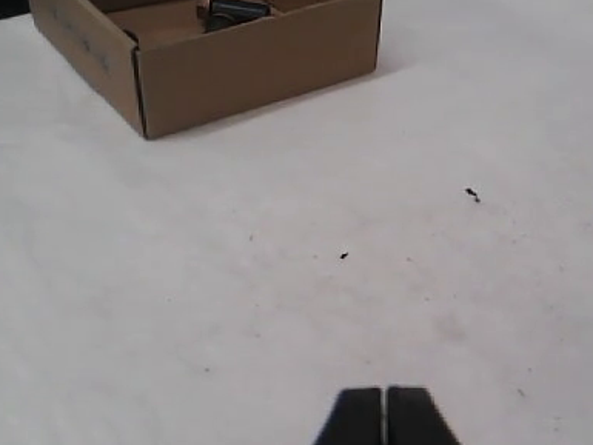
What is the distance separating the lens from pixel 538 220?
343 mm

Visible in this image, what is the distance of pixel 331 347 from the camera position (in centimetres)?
28.1

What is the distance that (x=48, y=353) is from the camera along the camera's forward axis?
0.917ft

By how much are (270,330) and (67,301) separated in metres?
0.08

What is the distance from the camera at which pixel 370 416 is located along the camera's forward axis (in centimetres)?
10.2

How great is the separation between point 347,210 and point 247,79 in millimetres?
101

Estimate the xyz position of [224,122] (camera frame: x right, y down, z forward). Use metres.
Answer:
(-0.037, -0.052, 0.405)

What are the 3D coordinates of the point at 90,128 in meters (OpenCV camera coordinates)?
(-0.103, -0.047, 0.397)

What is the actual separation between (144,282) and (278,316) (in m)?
0.06

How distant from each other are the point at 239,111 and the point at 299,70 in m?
0.04

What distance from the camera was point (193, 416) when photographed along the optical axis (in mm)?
258

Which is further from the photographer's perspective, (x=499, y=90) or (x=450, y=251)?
(x=499, y=90)

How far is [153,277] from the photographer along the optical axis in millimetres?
311

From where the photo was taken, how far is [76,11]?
1.338 ft

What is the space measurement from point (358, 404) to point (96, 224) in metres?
0.25

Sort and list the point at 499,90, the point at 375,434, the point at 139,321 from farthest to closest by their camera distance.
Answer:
the point at 499,90 → the point at 139,321 → the point at 375,434

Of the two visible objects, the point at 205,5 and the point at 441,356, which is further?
the point at 205,5

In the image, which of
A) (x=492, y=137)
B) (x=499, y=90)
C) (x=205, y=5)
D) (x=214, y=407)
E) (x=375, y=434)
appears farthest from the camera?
(x=205, y=5)

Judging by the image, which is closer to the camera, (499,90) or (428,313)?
(428,313)

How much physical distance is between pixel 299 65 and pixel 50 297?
0.19 meters

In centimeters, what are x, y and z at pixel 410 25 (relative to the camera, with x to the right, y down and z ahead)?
(7.6, -13.2, 50.7)

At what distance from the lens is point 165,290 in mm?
305

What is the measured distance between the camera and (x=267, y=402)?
26.1 centimetres
